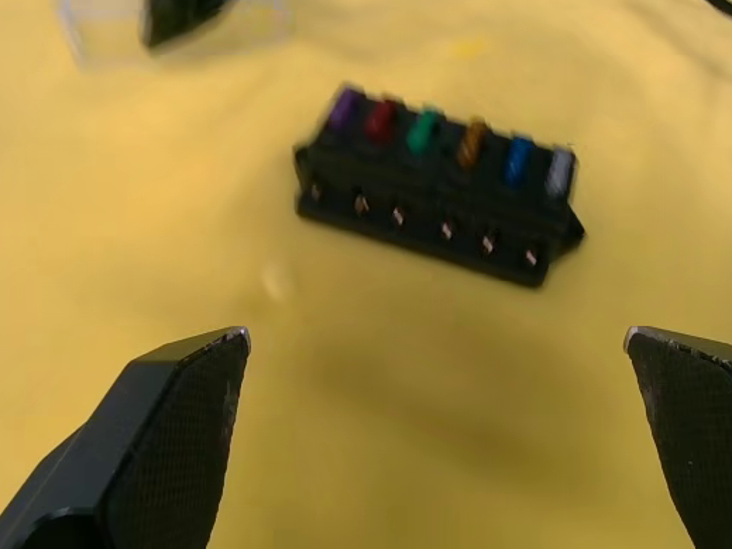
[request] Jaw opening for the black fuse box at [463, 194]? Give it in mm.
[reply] 49 mm
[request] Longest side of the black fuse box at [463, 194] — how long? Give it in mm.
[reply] 107 mm
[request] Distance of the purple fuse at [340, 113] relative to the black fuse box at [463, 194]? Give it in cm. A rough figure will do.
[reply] 5 cm
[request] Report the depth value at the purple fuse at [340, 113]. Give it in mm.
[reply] 201 mm
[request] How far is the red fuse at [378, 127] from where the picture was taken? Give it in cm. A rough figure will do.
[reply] 20 cm
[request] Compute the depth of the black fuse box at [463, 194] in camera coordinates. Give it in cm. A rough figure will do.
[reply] 19 cm
